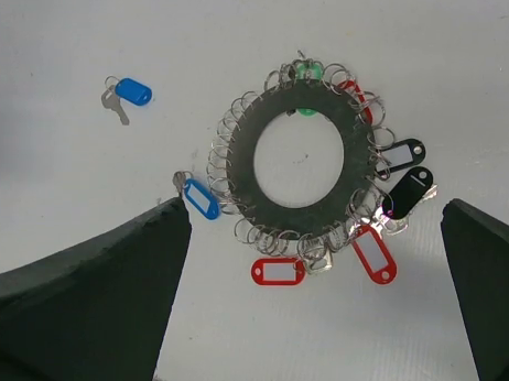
Would the blue-tagged key located at 128,88 have a smaller row number than the red tag located at 376,258 in an image array where row 0 is the top?
Yes

If a cursor moved straight across the picture from right to left, would it pass the red tag located at 376,258 before the blue key located at 197,193?
Yes

Of the blue-tagged key located at 128,88 or the red tag located at 376,258, which would a left-moving sweep hit last?
The blue-tagged key

